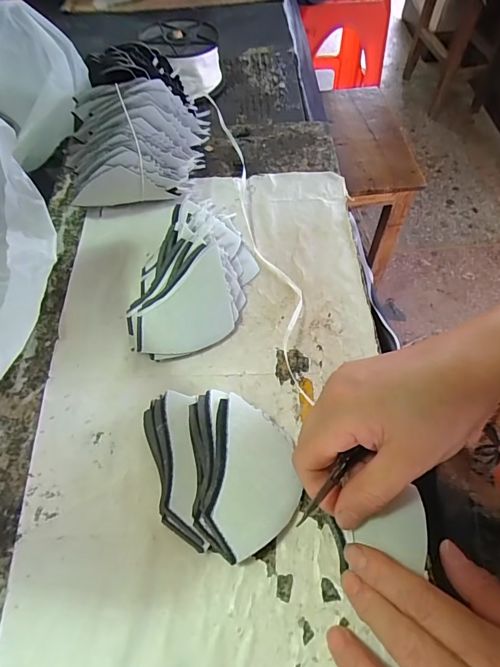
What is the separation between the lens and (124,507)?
10.37 inches

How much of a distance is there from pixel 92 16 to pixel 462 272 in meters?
1.177

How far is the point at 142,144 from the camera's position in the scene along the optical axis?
358mm

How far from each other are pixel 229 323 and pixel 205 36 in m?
0.378

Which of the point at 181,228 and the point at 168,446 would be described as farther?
the point at 181,228

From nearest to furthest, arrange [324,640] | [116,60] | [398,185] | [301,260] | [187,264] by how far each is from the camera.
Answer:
[324,640] < [187,264] < [301,260] < [116,60] < [398,185]

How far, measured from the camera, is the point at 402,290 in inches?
50.46

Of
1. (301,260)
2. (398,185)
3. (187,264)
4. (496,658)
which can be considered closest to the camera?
(496,658)

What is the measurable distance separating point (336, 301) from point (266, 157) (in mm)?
198

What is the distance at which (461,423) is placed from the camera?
211mm

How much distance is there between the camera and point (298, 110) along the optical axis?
0.490 m

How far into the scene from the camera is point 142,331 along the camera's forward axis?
310mm

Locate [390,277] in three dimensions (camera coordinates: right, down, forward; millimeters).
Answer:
(450, -179, 1313)

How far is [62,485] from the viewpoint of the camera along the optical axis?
0.273 m

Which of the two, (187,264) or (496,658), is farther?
(187,264)

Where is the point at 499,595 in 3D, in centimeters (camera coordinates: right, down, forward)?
(13.5, 14.2, 22.2)

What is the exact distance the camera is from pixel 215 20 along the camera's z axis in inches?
26.91

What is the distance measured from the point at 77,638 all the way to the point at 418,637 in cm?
18.3

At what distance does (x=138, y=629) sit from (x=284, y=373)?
0.182 meters

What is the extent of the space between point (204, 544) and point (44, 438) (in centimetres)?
13.6

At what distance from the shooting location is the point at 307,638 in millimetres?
228

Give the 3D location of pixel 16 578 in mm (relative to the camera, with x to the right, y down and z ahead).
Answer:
(-139, 147, 245)

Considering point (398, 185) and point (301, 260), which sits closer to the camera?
point (301, 260)
